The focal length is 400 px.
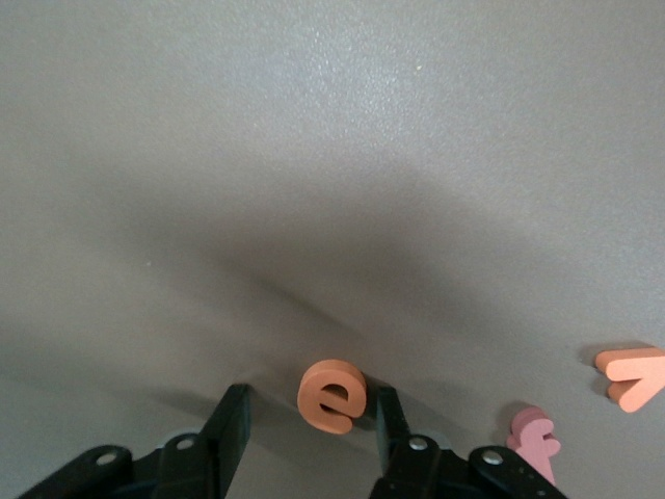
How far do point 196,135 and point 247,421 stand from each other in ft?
0.351

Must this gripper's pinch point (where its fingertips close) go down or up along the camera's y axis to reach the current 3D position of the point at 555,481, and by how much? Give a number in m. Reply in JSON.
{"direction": "down", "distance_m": 0.029}

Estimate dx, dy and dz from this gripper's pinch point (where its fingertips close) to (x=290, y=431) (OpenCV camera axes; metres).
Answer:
(-0.007, 0.007, -0.007)

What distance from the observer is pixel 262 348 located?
0.149m

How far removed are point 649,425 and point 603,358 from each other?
38 millimetres

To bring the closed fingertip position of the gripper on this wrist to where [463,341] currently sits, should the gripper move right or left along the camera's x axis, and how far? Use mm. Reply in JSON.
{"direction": "right", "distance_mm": 57}

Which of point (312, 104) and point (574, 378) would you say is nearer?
point (312, 104)

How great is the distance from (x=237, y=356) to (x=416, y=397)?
69mm

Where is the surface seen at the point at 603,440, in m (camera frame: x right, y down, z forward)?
(0.104, 0.073, 0.155)

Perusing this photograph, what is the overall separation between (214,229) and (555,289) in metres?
0.122

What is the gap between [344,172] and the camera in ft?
0.441

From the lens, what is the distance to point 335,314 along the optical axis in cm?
14.6

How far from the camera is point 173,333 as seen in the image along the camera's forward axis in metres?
0.149

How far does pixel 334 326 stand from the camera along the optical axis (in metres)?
0.147

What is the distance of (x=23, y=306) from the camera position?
0.483ft

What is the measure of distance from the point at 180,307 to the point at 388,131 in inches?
3.77

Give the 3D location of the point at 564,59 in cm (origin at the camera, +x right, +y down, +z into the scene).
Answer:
(7.2, -6.1, 12.5)

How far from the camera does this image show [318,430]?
0.515 feet

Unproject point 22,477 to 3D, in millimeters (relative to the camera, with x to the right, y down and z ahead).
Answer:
(-128, 92, 164)

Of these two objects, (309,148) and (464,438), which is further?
(464,438)

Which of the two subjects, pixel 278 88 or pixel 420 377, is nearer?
pixel 278 88

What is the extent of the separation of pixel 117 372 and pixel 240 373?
4.7 cm

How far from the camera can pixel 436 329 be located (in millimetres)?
146

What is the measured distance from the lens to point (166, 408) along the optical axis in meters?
0.156

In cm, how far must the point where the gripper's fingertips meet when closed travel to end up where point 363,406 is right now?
2.9
